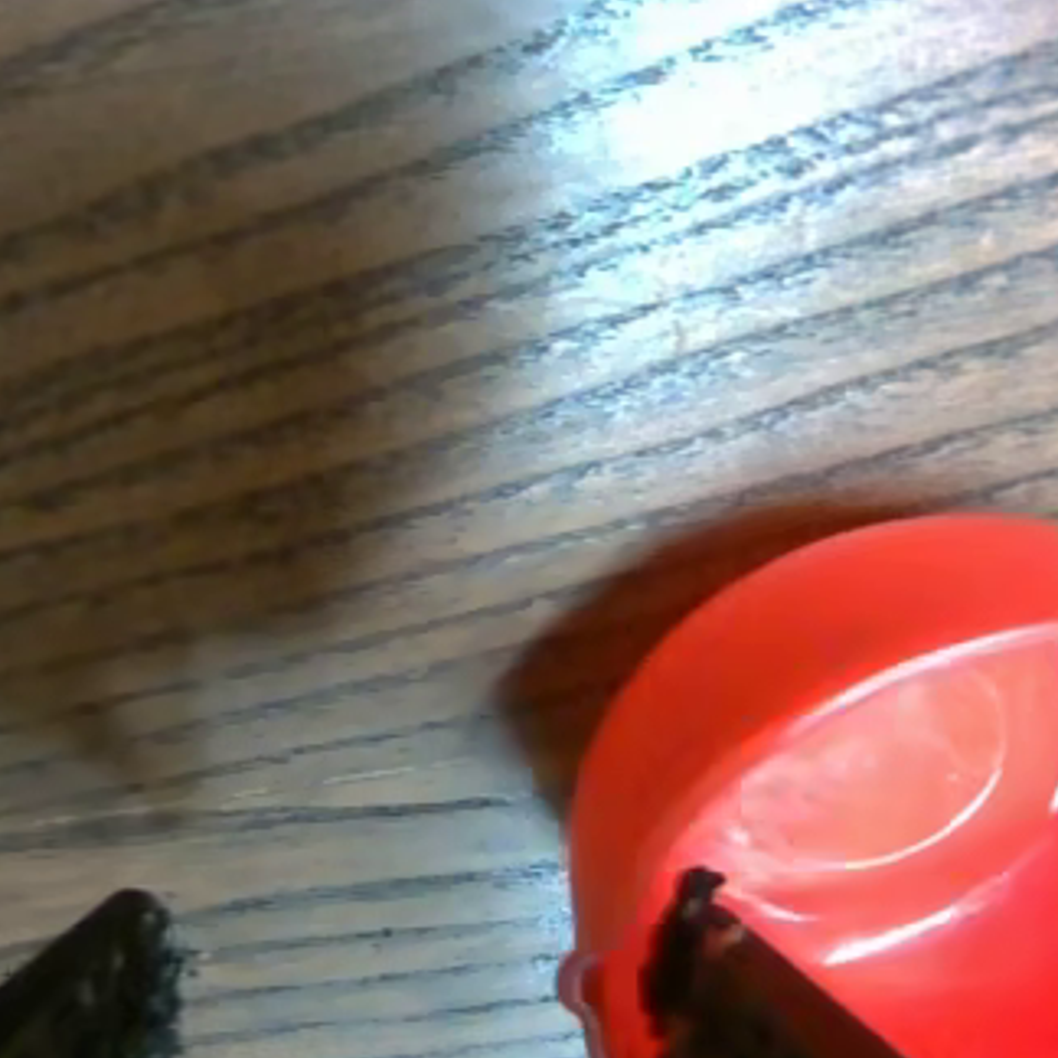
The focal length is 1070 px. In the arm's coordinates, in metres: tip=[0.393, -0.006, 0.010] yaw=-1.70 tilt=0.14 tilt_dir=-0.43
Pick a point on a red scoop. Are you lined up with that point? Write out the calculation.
Red scoop: pixel (1017, 837)
Where the gripper would land: (416, 849)
Error right in the picture ≈ 0.060 m
Error up in the picture ≈ 0.005 m
Picture right, in the arm's axes = (cos(yaw), sin(yaw)) = (cos(-1.70), sin(-1.70)) = (-0.129, -0.992)
Picture up, in the arm's axes = (-sin(yaw), cos(yaw)) = (0.992, -0.129)
Move = error right * picture right + error up * picture up = 0.060 * (-0.129, -0.992) + 0.005 * (0.992, -0.129) = (-0.003, -0.060) m
New position = tip + move = (0.393, -0.006) + (-0.003, -0.060) = (0.390, -0.066) m
Length of the move = sqrt((-0.003)^2 + (-0.060)^2) = 0.060 m
Lined up (within 0.02 m)? 0.060 >= 0.02, so no
